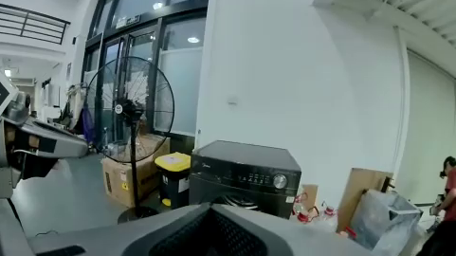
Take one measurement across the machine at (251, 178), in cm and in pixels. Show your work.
Real size ~ 58.4 cm
Endpoints: (190, 168), (299, 186)
Size in the image = sqrt((299 - 190)**2 + (186 - 168)**2) = 110 px
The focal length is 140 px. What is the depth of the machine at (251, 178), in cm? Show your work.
Depth = focal length * real size / size in the image = 140 * 58.4 / 110 = 74.3 cm
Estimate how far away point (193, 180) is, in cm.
81.5
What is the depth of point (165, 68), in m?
2.057
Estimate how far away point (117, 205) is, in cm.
134.2
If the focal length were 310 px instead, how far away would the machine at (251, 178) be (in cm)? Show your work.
Depth = focal length * real size / size in the image = 310 * 58.4 / 110 = 164.6 cm
